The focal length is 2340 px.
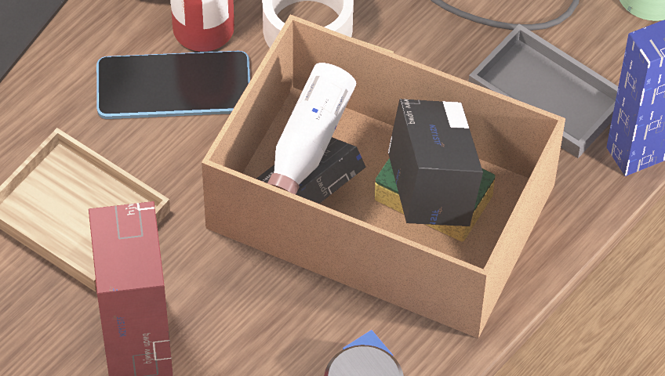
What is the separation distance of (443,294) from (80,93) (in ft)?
1.530

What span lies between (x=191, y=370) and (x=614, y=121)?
1.643 ft

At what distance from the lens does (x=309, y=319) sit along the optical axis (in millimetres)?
2318

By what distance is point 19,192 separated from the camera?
2.393 m

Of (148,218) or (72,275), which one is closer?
(148,218)

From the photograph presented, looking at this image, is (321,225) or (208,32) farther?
(208,32)

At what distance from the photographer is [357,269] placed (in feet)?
7.562

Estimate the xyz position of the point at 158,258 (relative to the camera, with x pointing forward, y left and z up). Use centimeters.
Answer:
(215.1, 16.0, -6.4)

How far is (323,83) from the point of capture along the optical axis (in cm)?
233.1

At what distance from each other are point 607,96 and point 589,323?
0.849 meters

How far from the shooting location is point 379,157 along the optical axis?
242.2 centimetres

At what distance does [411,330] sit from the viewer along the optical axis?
2.312m

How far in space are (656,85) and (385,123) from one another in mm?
305

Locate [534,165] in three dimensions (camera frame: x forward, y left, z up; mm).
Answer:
(2387, -206, 23)

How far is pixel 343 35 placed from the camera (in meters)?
2.361

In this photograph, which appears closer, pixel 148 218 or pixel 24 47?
pixel 148 218

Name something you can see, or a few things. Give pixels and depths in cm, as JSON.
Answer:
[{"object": "box", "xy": [131, 290], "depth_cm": 213.3}, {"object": "tray", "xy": [550, 85], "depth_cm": 247.4}]

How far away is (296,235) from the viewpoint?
7.566 ft
